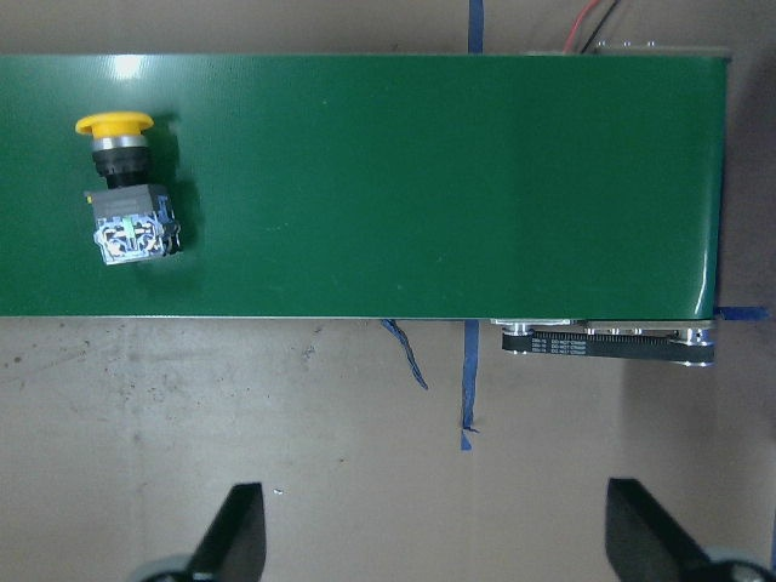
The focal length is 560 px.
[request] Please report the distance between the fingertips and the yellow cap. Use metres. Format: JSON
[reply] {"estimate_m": 0.264}
